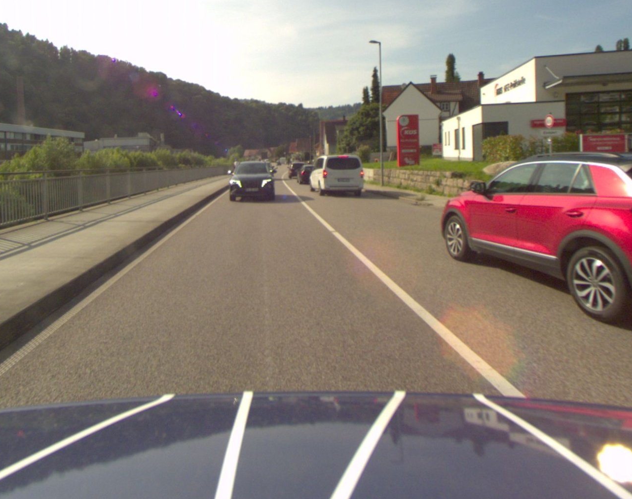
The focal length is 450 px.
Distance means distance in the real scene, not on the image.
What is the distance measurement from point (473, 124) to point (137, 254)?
82.0 feet

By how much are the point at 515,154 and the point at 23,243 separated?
1923cm

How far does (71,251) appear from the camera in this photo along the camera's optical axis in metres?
7.45

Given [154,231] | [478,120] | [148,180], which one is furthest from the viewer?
[478,120]

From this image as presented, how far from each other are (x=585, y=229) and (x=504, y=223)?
123 cm

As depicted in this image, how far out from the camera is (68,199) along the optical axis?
1142 centimetres

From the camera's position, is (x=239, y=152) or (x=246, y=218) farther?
(x=239, y=152)

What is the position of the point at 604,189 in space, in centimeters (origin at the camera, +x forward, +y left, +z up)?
(463, -264, 60)

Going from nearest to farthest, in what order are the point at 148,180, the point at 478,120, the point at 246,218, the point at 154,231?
the point at 154,231 → the point at 246,218 → the point at 148,180 → the point at 478,120

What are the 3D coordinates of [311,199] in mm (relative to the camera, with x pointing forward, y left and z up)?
(20092, 332, 2216)

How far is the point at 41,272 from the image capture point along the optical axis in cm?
594

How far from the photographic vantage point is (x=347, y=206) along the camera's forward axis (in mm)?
17273

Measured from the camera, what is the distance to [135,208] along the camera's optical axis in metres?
14.0

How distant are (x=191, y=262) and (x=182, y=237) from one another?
2524 millimetres

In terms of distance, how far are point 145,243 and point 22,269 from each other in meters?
2.53

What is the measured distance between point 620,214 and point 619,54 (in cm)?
2850

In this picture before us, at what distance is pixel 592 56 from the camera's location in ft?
89.0

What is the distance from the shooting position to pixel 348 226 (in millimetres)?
11823

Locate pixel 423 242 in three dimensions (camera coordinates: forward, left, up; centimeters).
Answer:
(973, -210, 19)

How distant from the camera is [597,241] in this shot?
14.7 ft

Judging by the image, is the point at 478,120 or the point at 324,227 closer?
the point at 324,227

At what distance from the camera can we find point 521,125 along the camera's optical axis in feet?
84.9

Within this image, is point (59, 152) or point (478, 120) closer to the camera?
point (478, 120)
